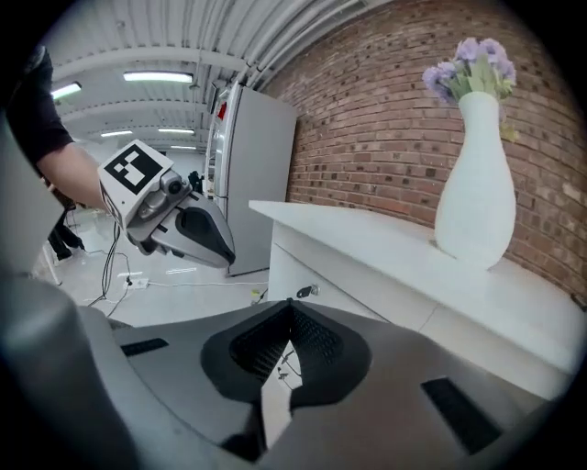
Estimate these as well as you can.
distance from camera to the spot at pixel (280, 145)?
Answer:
about 39.6 inches
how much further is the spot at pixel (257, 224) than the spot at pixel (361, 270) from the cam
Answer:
about 38.4 inches
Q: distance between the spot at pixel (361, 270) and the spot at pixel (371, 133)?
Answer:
about 32.8 inches
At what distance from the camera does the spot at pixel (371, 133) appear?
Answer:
about 24.0 inches
